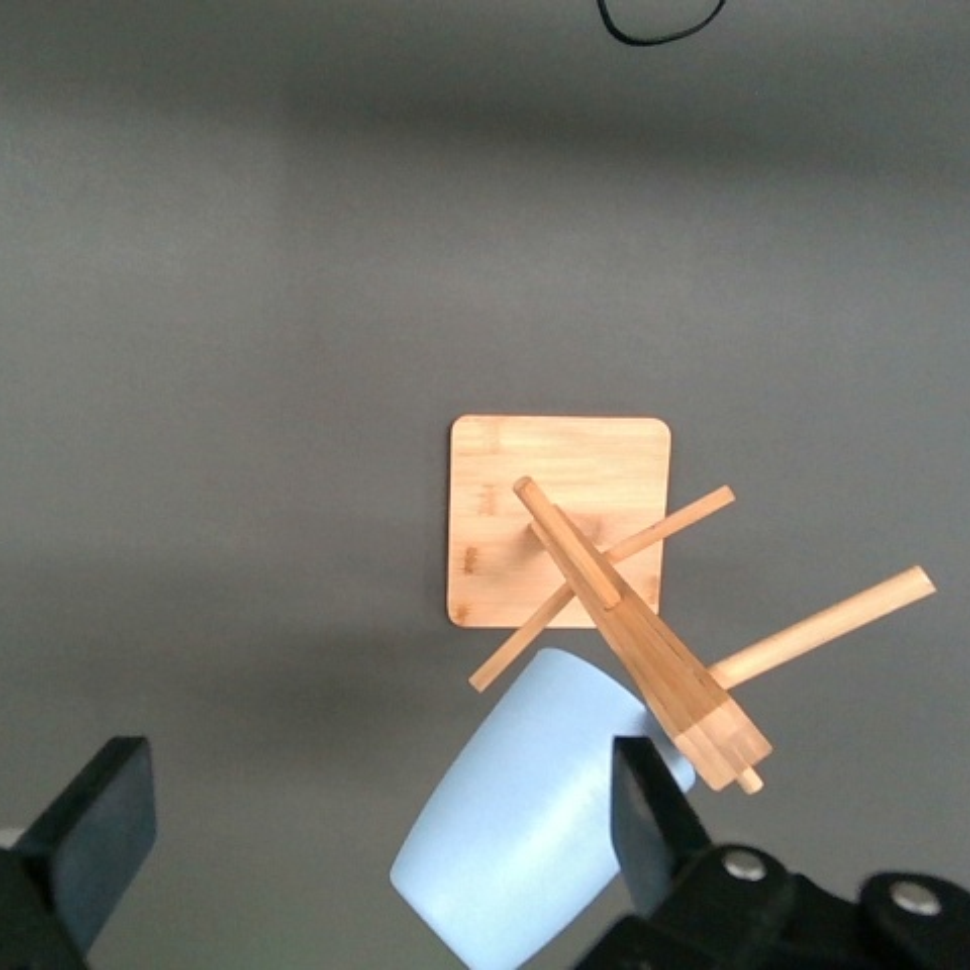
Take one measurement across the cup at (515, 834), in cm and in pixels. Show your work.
Physical span ≈ 10.8 cm
Opposite edges: (434, 930), (634, 697)
Apparent span = sqrt((634 - 434)^2 + (930 - 697)^2) = 307 px
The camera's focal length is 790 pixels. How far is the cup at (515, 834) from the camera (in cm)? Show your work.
Distance = focal length * physical span / apparent span = 790 * 10.8 / 307 = 27.8 cm
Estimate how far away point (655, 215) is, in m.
0.559
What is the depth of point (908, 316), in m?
0.574
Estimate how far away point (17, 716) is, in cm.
61.1
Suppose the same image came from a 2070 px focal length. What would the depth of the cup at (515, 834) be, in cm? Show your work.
Distance = focal length * physical span / apparent span = 2070 * 10.8 / 307 = 72.8 cm
